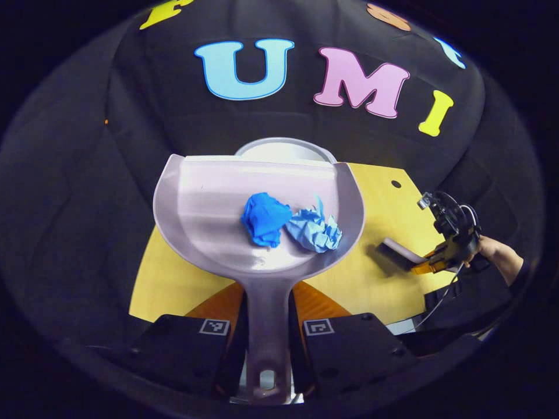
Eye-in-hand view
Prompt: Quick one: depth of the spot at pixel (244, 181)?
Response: ~16.6 centimetres

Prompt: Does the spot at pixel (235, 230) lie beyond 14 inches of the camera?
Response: no

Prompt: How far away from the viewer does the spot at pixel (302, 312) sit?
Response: ~8.8 centimetres

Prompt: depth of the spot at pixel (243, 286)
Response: ~11.3 centimetres

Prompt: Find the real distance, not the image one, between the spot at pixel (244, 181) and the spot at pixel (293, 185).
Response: ~4.5 centimetres

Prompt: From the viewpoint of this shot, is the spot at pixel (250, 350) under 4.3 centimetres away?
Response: no

